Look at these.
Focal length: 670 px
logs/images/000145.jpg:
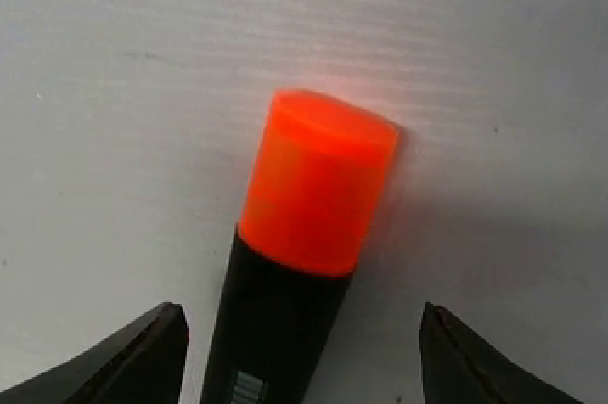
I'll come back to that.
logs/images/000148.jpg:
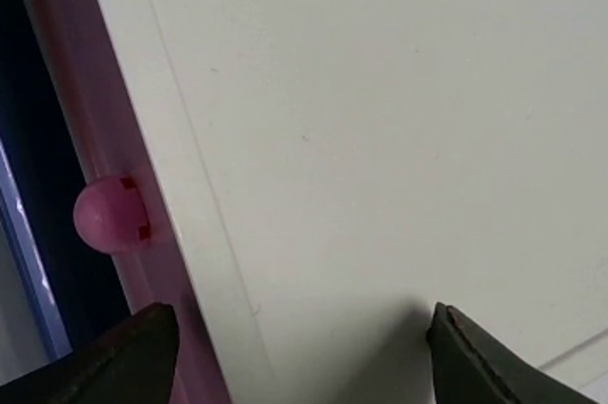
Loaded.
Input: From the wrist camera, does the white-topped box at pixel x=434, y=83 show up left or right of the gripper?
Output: Right
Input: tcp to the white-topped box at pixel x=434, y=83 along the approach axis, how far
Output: 43mm
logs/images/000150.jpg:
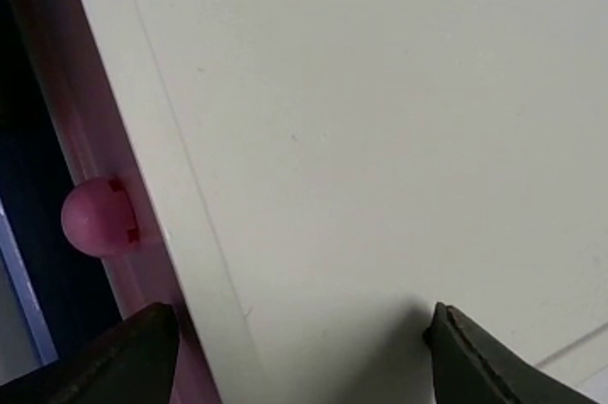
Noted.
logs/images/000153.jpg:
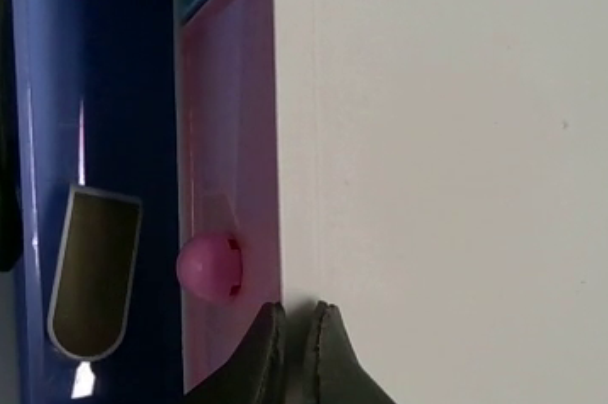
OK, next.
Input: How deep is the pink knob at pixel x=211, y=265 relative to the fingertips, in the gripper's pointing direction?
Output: 19mm
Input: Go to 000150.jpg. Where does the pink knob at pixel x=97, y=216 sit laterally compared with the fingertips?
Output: 45mm to the left
